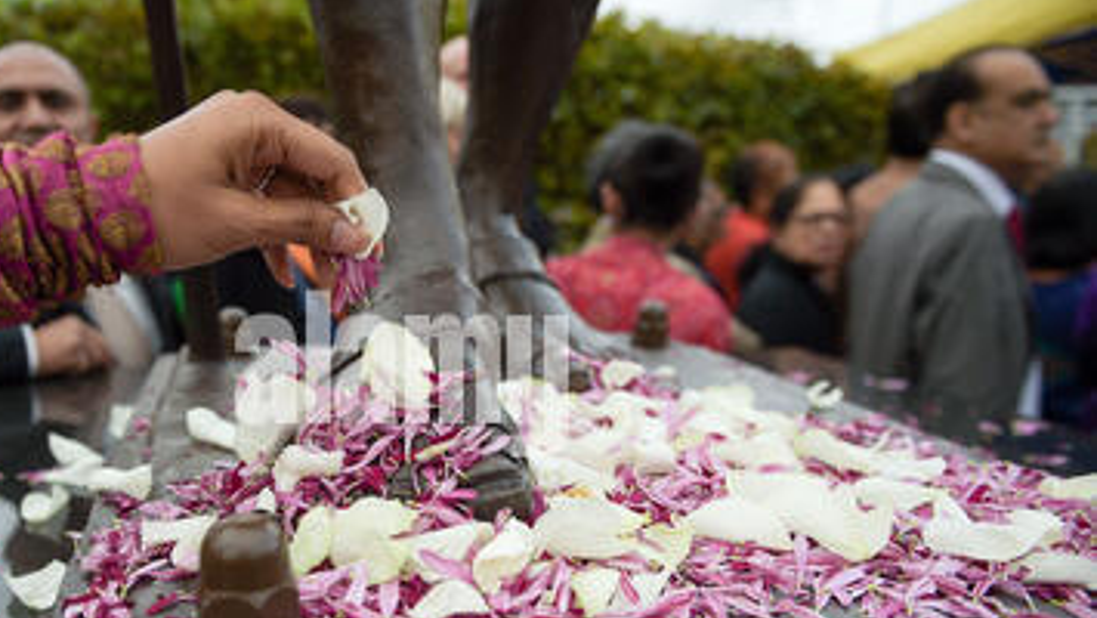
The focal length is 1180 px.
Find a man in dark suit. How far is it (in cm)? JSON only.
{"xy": [956, 251], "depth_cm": 214.5}
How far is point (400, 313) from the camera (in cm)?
121.7
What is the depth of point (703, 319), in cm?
226.0
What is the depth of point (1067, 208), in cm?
239.5
